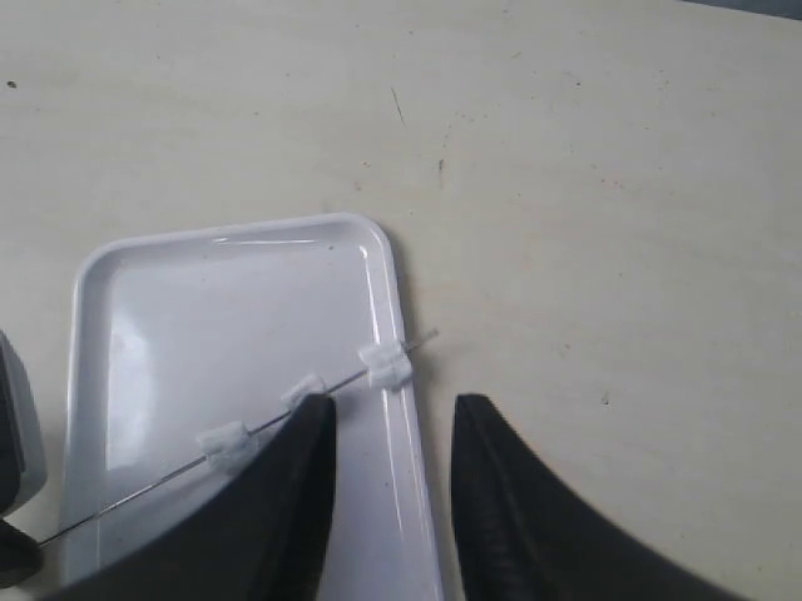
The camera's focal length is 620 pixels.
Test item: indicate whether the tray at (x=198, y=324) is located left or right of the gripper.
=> left
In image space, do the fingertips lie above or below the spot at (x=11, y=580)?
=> above
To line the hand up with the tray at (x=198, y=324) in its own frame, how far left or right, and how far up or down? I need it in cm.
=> left: 12.1 and down: 9.1
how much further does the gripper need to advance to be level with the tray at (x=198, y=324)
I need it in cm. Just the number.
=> 24.8
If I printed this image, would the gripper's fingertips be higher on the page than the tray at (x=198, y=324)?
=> no
